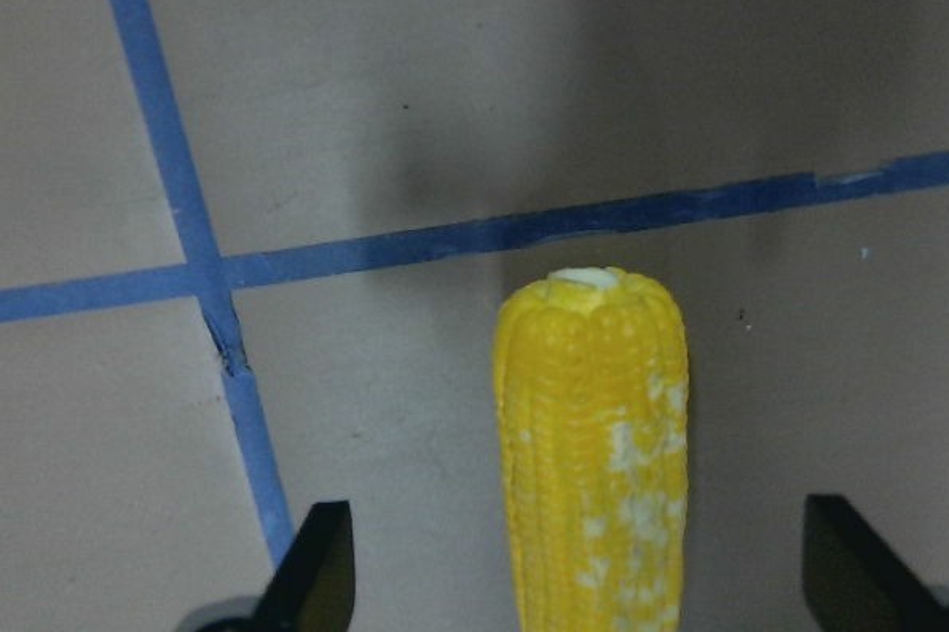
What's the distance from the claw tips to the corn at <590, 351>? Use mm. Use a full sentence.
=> The separation between the fingertips and the corn at <590, 351> measures 37mm.
